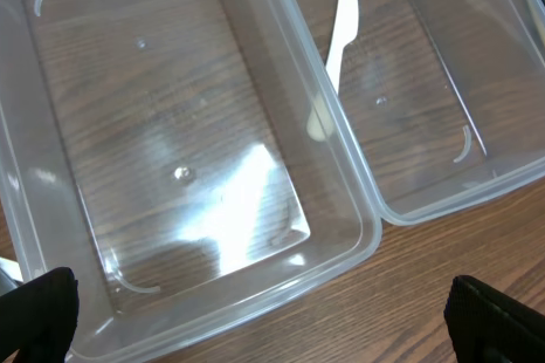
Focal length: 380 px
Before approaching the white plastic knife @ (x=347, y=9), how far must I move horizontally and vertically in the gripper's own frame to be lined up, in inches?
3.1 inches to the right, 1.4 inches up
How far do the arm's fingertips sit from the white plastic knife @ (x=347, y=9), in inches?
approximately 12.8 inches
